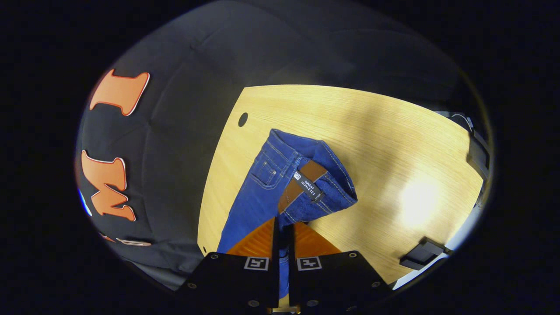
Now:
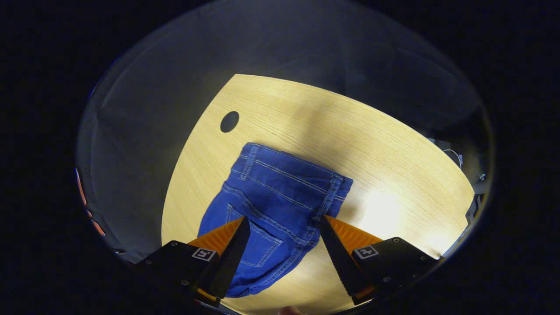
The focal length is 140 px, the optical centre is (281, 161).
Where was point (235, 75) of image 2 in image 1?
[244, 88]
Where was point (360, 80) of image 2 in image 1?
[349, 69]
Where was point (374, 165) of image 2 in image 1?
[319, 121]
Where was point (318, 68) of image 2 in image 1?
[307, 68]
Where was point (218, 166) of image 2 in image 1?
[239, 148]
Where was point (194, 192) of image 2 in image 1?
[225, 171]
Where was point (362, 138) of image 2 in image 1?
[311, 108]
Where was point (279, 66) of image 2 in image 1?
[276, 75]
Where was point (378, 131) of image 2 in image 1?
[321, 99]
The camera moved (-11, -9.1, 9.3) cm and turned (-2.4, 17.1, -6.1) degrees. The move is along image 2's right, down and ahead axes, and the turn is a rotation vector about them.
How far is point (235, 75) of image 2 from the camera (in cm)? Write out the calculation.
Match in image 1: (244, 88)
Lens distortion: too large to triangulate
Depth by eye ≈ 33.4 cm
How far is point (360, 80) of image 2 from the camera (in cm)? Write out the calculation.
Match in image 1: (349, 69)
Lens distortion: too large to triangulate
Depth by eye ≈ 42.2 cm
